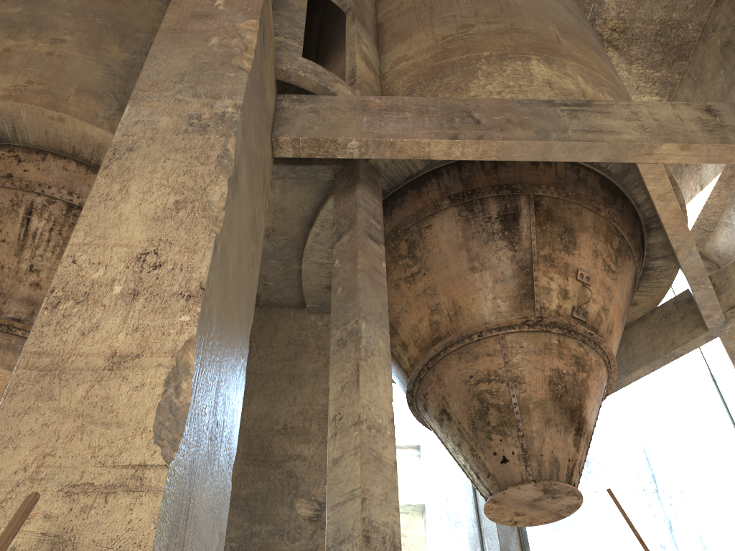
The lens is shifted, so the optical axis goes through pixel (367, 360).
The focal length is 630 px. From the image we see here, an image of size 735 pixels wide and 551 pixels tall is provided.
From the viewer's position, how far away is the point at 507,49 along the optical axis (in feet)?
20.0

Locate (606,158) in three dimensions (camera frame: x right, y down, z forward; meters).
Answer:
(1.92, -1.62, 5.06)

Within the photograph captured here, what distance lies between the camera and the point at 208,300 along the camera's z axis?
8.68 ft

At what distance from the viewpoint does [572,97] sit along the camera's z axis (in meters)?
5.62

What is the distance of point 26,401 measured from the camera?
220 cm

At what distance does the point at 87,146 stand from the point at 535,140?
3850 mm

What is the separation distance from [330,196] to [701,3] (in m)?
7.65

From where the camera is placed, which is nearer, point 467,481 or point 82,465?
point 82,465

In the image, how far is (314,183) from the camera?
19.9ft

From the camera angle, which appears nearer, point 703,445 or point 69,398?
point 69,398

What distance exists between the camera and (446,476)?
45905 millimetres

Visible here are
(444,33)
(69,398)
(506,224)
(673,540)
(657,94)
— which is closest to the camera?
(69,398)

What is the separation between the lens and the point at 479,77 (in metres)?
5.79

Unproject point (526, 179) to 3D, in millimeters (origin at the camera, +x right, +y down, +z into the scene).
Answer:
(1430, -1635, 5672)

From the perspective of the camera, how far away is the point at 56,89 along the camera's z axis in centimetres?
552

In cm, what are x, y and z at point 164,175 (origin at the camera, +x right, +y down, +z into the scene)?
(-98, -90, 305)

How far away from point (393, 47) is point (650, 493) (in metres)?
47.7

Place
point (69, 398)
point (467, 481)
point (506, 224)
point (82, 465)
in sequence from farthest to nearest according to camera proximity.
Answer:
point (467, 481)
point (506, 224)
point (69, 398)
point (82, 465)

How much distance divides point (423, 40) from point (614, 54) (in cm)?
539

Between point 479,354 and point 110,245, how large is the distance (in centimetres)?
342

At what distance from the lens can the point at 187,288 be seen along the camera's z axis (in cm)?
257

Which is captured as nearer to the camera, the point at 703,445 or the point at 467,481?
the point at 467,481

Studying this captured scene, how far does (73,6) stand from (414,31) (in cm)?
351
